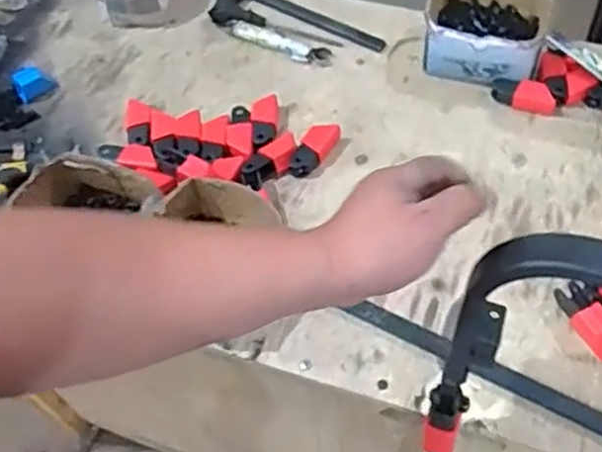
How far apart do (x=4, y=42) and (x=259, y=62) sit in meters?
0.393

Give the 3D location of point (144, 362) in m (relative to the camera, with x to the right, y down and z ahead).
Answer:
(-0.090, 0.079, 0.420)

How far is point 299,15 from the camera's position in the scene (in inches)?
42.16

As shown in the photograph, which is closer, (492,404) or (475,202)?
(475,202)

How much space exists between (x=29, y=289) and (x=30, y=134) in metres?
0.682

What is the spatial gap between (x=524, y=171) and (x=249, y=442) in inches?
23.35

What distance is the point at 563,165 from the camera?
0.898m

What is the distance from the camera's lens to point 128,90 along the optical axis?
1.003 metres

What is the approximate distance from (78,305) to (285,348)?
0.418 meters

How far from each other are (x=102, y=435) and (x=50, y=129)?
0.749 m

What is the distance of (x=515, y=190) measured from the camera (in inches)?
34.60

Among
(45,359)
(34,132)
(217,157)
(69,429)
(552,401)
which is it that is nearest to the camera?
(45,359)

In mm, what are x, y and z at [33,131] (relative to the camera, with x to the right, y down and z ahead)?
(-367, -131, 989)

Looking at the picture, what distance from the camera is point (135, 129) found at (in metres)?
0.941

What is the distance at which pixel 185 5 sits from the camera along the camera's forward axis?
110.0 centimetres

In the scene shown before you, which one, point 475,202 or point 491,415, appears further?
point 491,415

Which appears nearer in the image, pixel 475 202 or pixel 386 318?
pixel 475 202

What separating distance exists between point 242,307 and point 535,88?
2.184 feet

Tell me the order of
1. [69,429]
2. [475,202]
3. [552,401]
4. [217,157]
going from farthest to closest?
1. [69,429]
2. [217,157]
3. [552,401]
4. [475,202]

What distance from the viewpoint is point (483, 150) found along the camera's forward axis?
90.3 centimetres

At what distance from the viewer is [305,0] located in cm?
109.5

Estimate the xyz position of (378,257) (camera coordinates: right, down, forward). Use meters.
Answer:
(0.048, 0.019, 0.435)

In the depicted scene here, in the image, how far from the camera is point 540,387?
72.0cm
